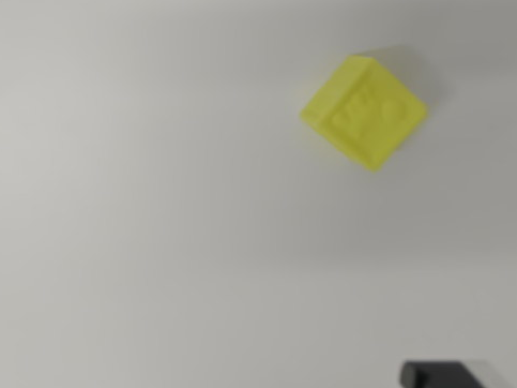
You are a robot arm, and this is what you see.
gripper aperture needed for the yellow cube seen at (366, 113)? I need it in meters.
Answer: about 0.067 m
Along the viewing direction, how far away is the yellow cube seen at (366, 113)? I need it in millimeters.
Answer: about 354 mm
